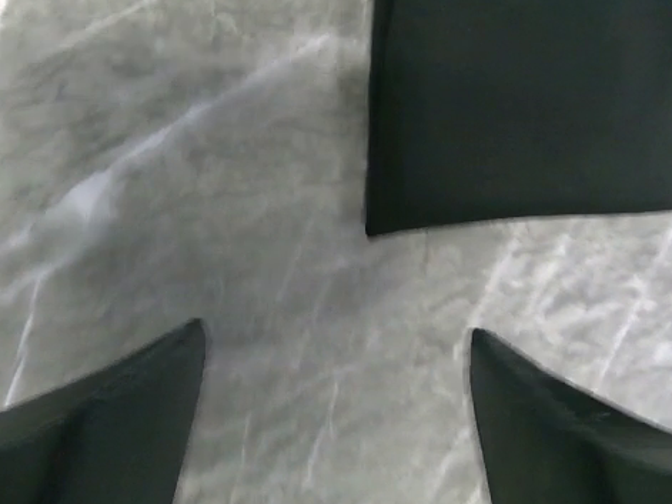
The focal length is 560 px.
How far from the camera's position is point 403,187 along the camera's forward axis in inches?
7.37

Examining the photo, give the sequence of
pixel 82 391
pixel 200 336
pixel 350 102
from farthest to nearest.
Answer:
1. pixel 350 102
2. pixel 200 336
3. pixel 82 391

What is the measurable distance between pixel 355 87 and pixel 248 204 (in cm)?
4.9

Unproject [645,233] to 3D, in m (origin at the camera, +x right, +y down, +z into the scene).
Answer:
(0.151, -0.009, 0.266)

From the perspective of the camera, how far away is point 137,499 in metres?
0.11

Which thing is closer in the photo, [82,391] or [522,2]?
[82,391]

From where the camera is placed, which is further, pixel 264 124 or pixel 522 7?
pixel 522 7

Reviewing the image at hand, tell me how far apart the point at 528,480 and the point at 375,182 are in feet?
0.37

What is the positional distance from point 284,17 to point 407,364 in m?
0.13

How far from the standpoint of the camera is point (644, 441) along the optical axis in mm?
73

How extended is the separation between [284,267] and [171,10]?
7.9cm

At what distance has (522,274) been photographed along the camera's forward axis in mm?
233

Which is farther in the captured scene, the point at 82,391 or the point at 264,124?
the point at 264,124

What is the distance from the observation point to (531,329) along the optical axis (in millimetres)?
246

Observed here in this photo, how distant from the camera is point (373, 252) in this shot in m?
0.19

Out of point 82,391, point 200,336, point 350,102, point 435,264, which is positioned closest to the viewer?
point 82,391

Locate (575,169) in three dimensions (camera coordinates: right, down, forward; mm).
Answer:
(95, -33, 218)

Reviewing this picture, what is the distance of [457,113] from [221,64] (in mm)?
78

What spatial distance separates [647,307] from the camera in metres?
0.28

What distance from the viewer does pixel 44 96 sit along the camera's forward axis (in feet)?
0.45

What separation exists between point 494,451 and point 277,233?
0.300 feet

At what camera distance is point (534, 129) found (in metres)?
0.20

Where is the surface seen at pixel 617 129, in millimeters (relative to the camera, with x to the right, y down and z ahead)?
(114, -50, 223)
